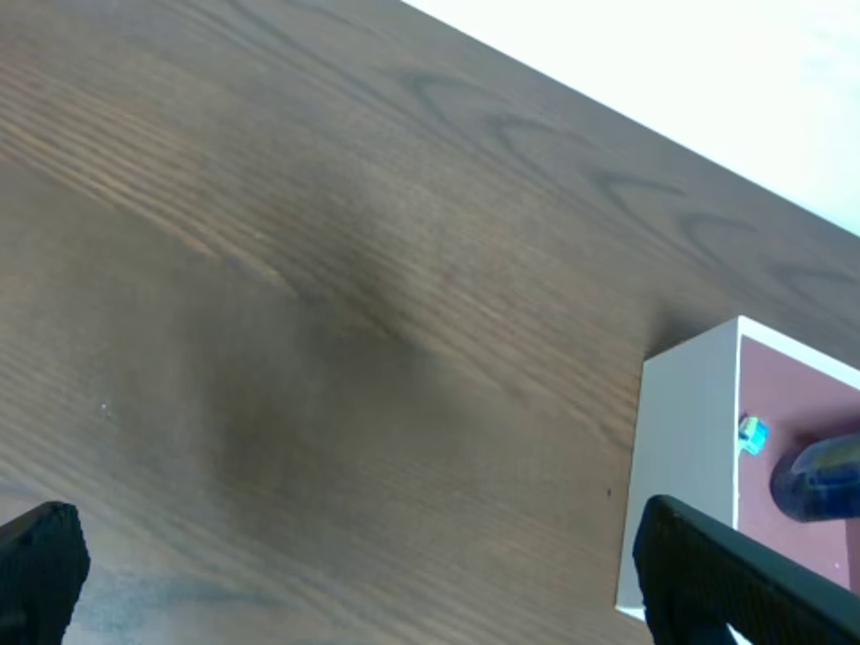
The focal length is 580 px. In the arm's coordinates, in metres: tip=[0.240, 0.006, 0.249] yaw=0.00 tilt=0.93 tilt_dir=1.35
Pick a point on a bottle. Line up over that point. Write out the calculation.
Bottle: pixel (850, 477)
Spot straight below the gripper: (214, 578)
Offset right in the picture ≈ 0.387 m
Offset up in the picture ≈ 0.061 m
Picture right, in the arm's axes = (cos(yaw), sin(yaw)) = (cos(0.00), sin(0.00)) = (1.000, 0.000)
Picture up, in the arm's axes = (-sin(yaw), cos(yaw)) = (0.000, 1.000)
Move = offset right × picture right + offset up × picture up = 0.387 × (1.000, 0.000) + 0.061 × (0.000, 1.000) = (0.387, 0.061) m
Goal = tip + move = (0.240, 0.006) + (0.387, 0.061) = (0.627, 0.067) m
Distance to move = √(0.387² + 0.061²) = 0.392 m
Lined up before moving (within 0.02 m)? 0.392 ≥ 0.02, so no
